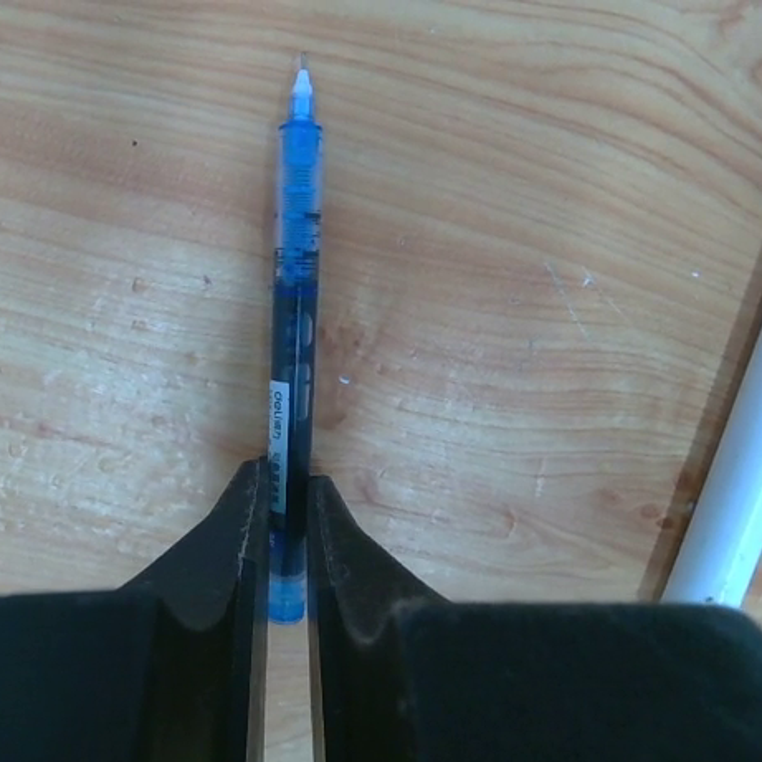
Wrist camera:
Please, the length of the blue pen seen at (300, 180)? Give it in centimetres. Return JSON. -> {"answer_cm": 12.6}
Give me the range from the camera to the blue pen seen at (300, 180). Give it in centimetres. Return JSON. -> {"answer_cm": 13.1}
